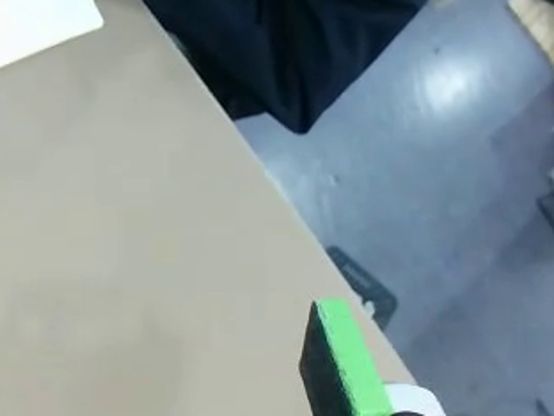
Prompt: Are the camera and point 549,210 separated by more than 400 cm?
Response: no

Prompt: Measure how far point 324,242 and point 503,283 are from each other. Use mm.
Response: about 565 mm

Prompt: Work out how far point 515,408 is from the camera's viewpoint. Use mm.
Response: about 1667 mm

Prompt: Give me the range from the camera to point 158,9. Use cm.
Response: about 55.6 cm

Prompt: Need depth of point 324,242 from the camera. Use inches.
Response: about 62.1 in

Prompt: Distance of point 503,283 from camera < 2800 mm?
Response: yes

